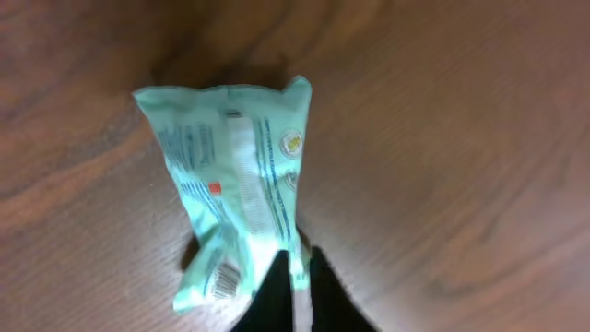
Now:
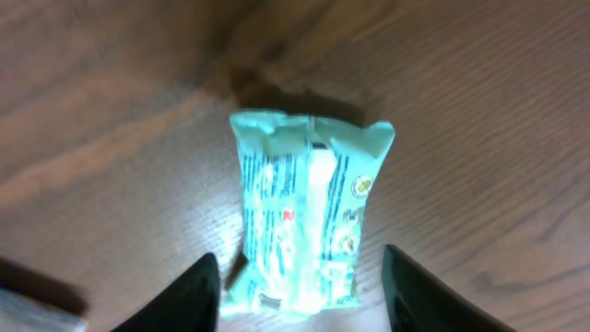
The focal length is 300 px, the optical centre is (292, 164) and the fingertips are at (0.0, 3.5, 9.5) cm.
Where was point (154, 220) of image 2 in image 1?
[98, 266]
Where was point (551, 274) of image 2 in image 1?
[494, 273]
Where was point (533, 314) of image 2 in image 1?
[484, 315]
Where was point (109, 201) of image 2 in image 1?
[46, 252]
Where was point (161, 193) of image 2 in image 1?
[104, 237]
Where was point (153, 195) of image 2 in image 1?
[95, 240]
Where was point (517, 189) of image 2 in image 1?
[453, 198]
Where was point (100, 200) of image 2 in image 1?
[36, 252]
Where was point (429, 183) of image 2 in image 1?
[371, 199]
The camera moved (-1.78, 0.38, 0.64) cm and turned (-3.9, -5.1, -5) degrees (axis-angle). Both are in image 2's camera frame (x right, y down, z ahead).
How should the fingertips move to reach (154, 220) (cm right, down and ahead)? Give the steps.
Match in image 1: (98, 266)
Lens distortion: small
With the camera's turn undone = (98, 266) rotated by (3.9, 5.1, 5) degrees = (130, 224)
Parallax in x = 130 - 154 = -24 px
Pixels from centre = 130 - 292 = -162 px
Depth = (focal length · move right - pixels from centre · move ahead) / parallax = (300 · (-1.78) - (-162) · 0.64) / (-24) = (-534 - (-103.68)) / (-24) = -430.32 / (-24) = 17.9 cm
Right of the camera = (x - centre x) · depth / focal length = (154 - 292) · 17.9 / 300 = -8.2 cm
Down from the camera = (y - centre y) · depth / focal length = (220 - 164) · 17.9 / 300 = 3.3 cm
Offset = (right, down, depth) - fingertips = (-8.2, 3.3, 17.9) - (0.0, 3.5, 9.5) = (-8.2, -0.2, 8.4) cm
Between the fingers? no
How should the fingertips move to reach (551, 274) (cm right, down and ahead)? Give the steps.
Match in image 1: (494, 273)
Lens distortion: small
With the camera's turn undone = (494, 273) rotated by (3.9, 5.1, 5) degrees = (519, 276)
Parallax in x = 519 - 551 = -32 px
Pixels from centre = 519 - 292 = 227 px
Depth = (focal length · move right - pixels from centre · move ahead) / parallax = (300 · (-1.78) - 227 · 0.64) / (-32) = (-534 - 145.28) / (-32) = -679.28 / (-32) = 21.2 cm
Right of the camera ≈ 18.6 cm
Down from the camera ≈ 7.8 cm
Offset = (right, down, depth) - fingertips = (18.6, 7.8, 21.2) - (0.0, 3.5, 9.5) = (18.6, 4.3, 11.7) cm
Between the fingers? no
